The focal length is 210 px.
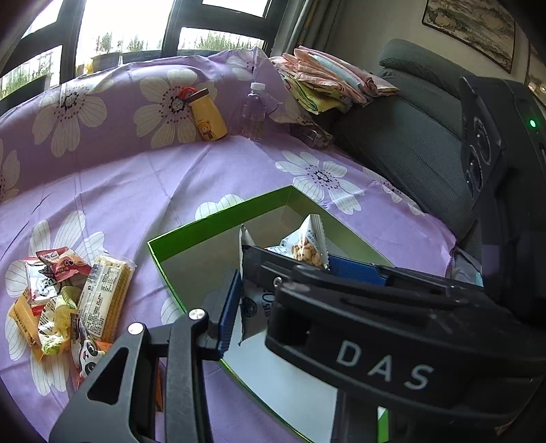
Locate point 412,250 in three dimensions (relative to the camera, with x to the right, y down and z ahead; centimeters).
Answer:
(31.4, 6.2, 39.6)

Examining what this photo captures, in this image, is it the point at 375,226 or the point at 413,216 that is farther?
the point at 413,216

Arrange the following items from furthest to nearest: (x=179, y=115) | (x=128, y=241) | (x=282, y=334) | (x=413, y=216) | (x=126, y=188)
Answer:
(x=413, y=216)
(x=179, y=115)
(x=126, y=188)
(x=128, y=241)
(x=282, y=334)

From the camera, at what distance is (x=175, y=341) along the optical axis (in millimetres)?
59

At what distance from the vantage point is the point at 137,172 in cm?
33.5

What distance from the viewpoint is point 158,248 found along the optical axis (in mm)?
182

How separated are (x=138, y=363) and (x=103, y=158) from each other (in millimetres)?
490

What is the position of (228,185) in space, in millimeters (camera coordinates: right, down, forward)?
(-83, -69, 370)

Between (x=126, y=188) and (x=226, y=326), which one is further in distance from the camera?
(x=126, y=188)

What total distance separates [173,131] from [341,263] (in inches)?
20.35

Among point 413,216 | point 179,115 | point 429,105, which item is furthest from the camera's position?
point 429,105

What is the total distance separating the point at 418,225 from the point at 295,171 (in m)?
0.379

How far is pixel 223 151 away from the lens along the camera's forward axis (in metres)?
0.452

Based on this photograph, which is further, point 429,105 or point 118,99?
point 429,105

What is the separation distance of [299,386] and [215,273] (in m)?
0.163

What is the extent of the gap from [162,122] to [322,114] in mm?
585

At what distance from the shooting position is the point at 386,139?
64.7 centimetres

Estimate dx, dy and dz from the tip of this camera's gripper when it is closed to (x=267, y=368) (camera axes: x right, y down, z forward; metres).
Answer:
(-0.006, 0.111, 0.043)

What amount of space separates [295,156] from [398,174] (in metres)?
0.384

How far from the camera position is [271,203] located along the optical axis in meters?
0.281

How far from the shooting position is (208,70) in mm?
474

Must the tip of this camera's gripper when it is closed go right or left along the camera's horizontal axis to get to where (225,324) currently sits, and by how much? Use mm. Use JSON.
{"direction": "left", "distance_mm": 18}

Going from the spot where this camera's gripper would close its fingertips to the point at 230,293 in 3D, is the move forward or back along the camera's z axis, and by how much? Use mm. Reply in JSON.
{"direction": "back", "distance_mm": 38}

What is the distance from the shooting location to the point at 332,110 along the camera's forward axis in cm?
74.0

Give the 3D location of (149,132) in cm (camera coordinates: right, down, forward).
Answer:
(-30.9, -22.4, 41.9)

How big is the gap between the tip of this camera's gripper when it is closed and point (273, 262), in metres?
0.035

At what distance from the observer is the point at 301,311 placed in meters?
0.045
